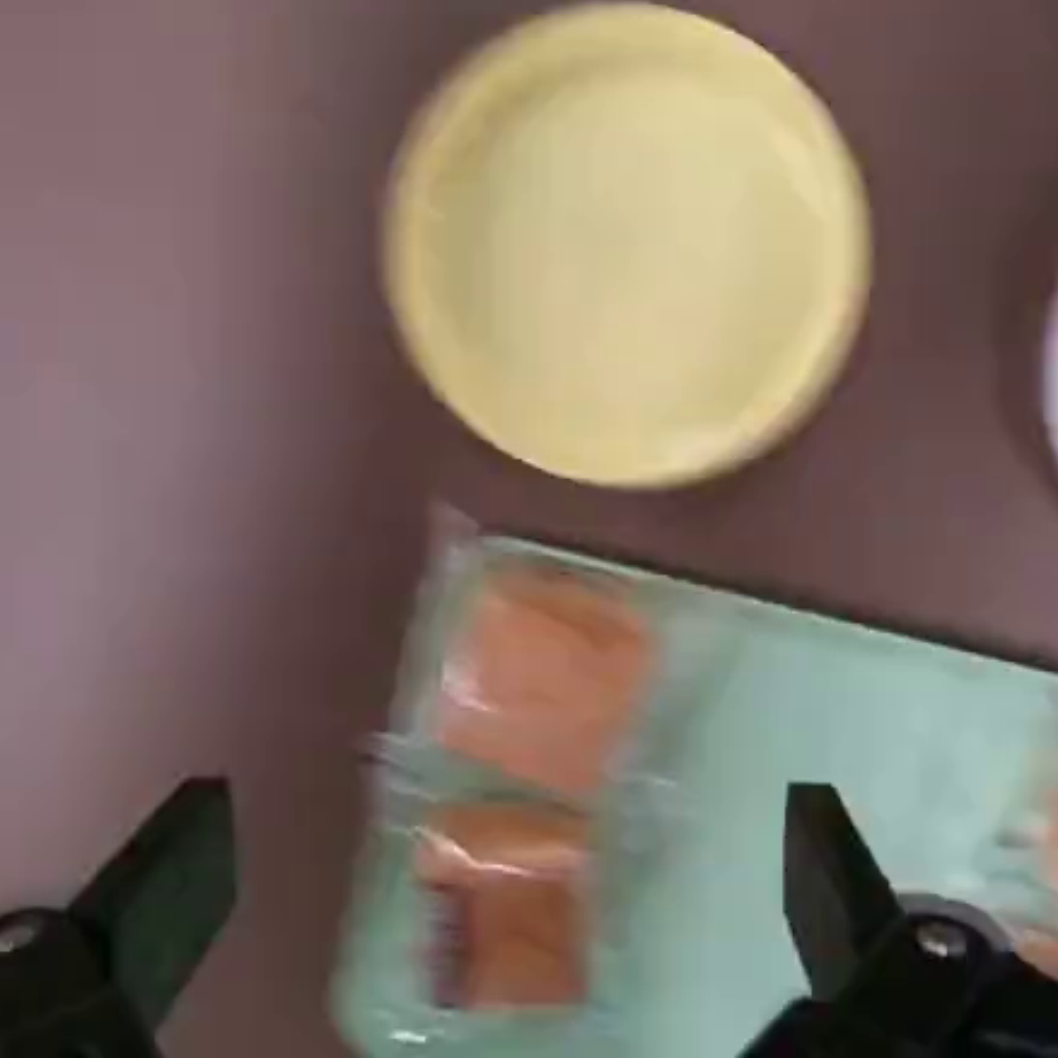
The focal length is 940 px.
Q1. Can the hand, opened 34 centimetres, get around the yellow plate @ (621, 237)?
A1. yes

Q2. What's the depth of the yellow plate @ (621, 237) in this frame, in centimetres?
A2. about 39 centimetres

